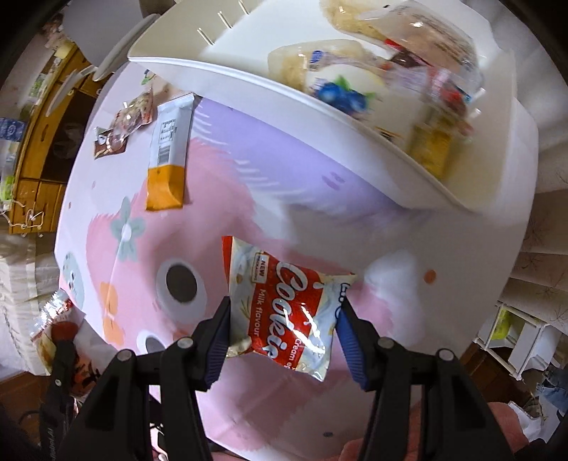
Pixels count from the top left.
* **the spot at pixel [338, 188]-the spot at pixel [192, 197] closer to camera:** the spot at pixel [338, 188]
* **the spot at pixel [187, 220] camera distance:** 19.4 cm
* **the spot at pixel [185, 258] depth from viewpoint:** 19.8 cm
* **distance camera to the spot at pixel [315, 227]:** 17.2 cm
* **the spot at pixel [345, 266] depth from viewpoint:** 17.0 cm
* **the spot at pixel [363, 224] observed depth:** 16.5 cm
